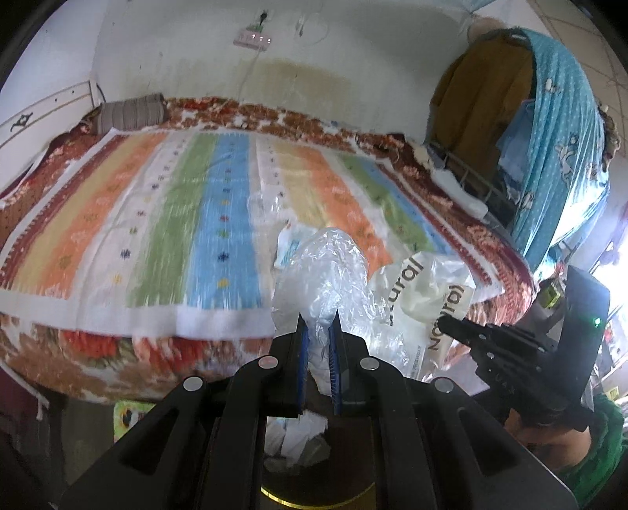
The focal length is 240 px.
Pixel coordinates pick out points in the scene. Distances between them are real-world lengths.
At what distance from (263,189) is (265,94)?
835 millimetres

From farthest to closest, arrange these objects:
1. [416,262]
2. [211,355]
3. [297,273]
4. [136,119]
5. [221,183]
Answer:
[136,119] → [221,183] → [211,355] → [416,262] → [297,273]

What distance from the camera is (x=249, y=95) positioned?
40.62 inches

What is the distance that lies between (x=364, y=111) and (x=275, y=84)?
537mm

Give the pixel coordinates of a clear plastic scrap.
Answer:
[267, 204]

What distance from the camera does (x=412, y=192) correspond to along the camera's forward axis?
0.99 m

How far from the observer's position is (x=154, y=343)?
0.860 ft

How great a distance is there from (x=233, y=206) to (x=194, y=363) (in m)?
0.35

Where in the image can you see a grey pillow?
[130,114]

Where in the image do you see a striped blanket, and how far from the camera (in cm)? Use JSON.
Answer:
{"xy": [157, 220], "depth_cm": 41.0}

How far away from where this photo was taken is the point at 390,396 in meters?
0.06

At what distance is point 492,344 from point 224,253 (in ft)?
1.35

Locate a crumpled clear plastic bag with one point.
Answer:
[326, 275]

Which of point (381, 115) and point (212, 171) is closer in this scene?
point (212, 171)

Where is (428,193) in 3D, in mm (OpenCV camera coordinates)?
(538, -319, 1057)

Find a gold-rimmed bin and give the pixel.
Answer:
(314, 498)

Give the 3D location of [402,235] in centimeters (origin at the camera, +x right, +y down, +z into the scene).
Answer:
(24.0, -6.7, 65.2)

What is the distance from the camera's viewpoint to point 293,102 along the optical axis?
43.98 inches

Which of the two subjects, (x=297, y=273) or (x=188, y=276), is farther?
(x=188, y=276)

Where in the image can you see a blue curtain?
(561, 157)

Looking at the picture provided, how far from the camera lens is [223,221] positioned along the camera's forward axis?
47.2cm

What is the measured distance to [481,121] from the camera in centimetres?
91.6

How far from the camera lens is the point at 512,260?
724 millimetres
